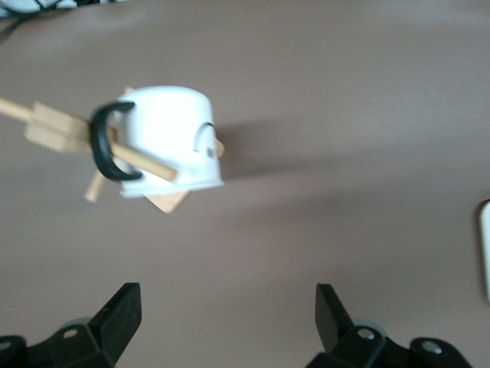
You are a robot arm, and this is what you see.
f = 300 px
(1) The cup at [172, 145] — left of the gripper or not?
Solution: Yep.
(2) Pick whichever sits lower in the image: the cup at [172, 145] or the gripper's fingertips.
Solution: The gripper's fingertips.
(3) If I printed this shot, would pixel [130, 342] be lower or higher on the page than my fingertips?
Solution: Lower.
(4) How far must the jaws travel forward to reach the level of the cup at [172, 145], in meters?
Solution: Approx. 0.091 m.
